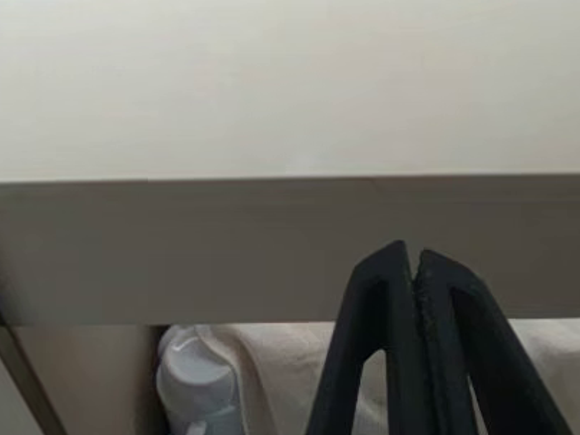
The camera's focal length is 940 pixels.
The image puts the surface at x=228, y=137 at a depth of 0.359 m.
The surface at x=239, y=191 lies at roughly 0.350 m from the camera.
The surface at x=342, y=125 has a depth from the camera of 0.361 m.
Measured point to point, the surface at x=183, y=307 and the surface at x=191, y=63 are 0.104 m apart.
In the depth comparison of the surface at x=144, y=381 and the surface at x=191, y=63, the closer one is the surface at x=191, y=63.
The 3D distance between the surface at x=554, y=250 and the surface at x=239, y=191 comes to 0.129 m.
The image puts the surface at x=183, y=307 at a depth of 0.410 m.
